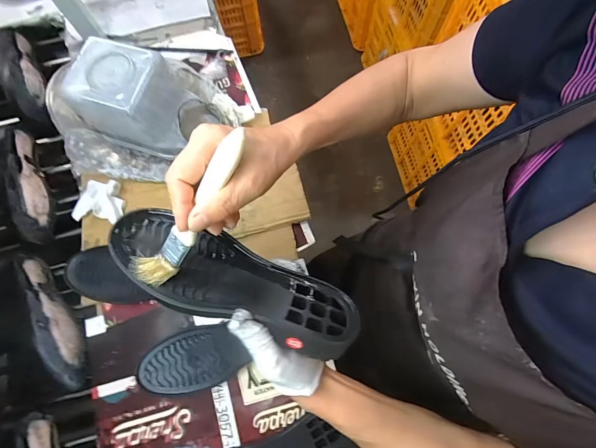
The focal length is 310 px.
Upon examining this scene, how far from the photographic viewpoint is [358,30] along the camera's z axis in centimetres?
143.8

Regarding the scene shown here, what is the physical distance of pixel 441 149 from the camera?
98.3 cm

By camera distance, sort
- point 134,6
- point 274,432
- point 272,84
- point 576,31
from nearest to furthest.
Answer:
point 576,31, point 274,432, point 134,6, point 272,84

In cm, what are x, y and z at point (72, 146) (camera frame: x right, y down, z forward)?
(-35.0, -12.0, 48.4)

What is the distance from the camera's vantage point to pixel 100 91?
1.307 feet

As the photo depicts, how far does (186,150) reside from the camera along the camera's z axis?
0.234 m

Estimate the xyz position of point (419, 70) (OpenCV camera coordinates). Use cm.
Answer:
(13.0, -16.4, 33.6)

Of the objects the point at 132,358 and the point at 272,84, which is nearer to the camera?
the point at 132,358

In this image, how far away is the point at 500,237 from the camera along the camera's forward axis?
226 mm

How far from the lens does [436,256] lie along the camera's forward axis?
0.267 m

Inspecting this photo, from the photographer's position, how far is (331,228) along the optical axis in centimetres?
126.2

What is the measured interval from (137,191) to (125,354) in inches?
9.59

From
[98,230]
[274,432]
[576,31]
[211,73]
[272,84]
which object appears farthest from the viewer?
[272,84]

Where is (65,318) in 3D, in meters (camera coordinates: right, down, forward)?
(-0.347, 0.141, 0.469)

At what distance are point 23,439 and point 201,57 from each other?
0.636m

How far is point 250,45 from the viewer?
1.406m

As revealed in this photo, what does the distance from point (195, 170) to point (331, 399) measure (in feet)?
0.799

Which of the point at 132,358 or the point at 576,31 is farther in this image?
the point at 132,358

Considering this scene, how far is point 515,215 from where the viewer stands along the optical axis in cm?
21.8

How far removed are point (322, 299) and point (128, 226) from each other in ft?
0.626

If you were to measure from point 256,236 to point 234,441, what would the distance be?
0.275 metres

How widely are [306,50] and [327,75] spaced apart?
0.149 m

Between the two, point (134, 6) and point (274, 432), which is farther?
point (134, 6)
